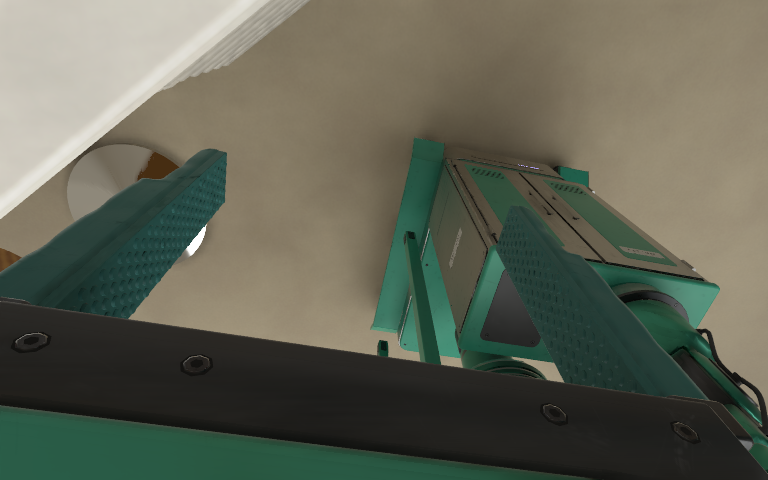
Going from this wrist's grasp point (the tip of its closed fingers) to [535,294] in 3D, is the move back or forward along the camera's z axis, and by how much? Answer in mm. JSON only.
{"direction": "back", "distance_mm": 41}

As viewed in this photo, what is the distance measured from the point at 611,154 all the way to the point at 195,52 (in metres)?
1.338

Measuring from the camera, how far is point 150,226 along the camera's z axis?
0.423ft

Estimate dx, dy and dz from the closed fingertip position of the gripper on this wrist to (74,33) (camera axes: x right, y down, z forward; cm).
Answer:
(-30.6, -19.2, 24.7)

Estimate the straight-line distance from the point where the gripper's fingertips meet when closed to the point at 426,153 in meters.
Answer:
1.119

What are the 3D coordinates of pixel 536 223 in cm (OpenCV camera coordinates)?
(6.5, -0.7, 19.1)

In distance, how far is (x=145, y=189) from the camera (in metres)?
0.145

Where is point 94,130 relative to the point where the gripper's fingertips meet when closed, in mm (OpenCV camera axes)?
(-317, -106, 296)

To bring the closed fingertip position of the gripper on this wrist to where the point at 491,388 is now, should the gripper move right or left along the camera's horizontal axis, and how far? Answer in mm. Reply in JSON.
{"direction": "right", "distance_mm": 26}

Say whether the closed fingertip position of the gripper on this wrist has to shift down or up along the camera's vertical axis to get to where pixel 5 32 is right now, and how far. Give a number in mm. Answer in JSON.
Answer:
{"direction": "up", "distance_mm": 192}

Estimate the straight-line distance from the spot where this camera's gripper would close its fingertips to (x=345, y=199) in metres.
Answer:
1.295

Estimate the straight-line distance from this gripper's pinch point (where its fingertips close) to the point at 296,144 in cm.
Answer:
126.0

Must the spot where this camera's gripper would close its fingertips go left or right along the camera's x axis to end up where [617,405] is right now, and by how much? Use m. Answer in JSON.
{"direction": "right", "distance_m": 0.049}

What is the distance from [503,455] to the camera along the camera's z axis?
6.6 centimetres

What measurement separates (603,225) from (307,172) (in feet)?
2.931

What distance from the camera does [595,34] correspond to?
1.280 m

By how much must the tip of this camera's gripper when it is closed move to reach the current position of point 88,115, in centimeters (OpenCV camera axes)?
(-31.6, -11.9, 28.4)

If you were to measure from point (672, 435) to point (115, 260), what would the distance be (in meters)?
0.125

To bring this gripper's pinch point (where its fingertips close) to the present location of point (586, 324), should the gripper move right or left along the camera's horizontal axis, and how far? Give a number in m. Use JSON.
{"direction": "right", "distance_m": 0.066}

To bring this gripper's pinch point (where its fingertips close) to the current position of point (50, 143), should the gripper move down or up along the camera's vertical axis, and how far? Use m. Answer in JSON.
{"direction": "up", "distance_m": 0.091}
